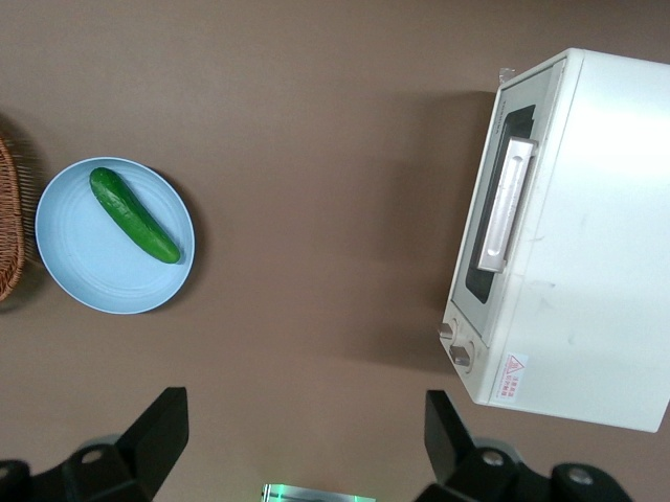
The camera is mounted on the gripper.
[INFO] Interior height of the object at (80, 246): 2cm
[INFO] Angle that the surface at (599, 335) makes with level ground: 1°
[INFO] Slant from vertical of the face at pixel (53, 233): 67°
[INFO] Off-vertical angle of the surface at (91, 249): 89°
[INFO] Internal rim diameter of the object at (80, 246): 21cm
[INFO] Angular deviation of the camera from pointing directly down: 12°
